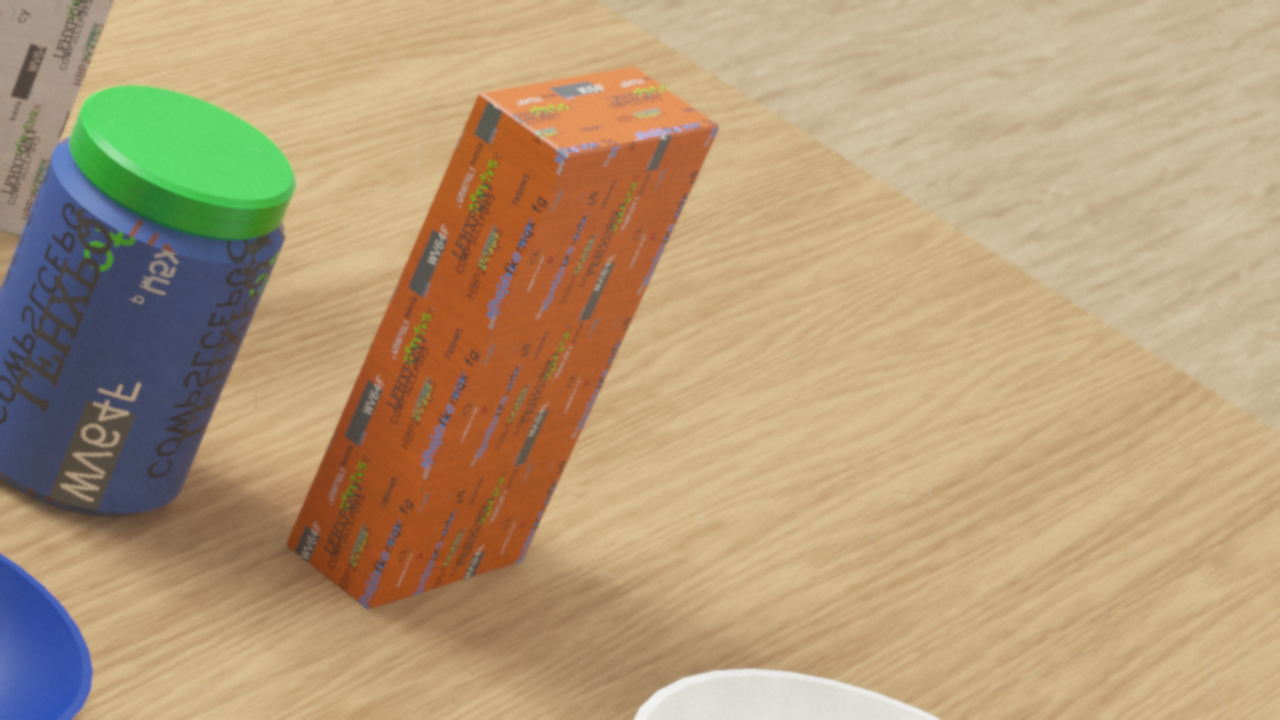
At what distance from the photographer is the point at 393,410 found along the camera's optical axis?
4.770 ft

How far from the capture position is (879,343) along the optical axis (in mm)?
1815

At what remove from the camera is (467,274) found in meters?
1.429

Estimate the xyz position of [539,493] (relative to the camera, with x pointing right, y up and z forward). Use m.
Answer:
(-0.033, -0.044, 1.521)

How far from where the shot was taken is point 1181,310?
4556 millimetres

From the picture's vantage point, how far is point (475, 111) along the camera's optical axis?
1418mm

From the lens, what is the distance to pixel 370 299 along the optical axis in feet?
5.475

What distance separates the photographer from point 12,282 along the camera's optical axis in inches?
56.60

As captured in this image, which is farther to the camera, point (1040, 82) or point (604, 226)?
point (1040, 82)

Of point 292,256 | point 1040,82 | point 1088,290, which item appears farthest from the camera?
point 1040,82

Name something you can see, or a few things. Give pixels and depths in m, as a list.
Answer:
- box (500,332): 1.433 m

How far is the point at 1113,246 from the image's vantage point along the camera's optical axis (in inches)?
182.38

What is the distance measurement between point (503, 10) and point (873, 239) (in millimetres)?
193

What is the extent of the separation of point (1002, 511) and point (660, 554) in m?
0.190

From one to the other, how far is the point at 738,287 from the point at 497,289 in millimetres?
393

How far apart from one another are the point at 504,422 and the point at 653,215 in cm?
8.2

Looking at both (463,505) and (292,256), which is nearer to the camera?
(463,505)

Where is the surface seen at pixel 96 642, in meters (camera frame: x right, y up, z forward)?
(-0.165, -0.086, 1.391)
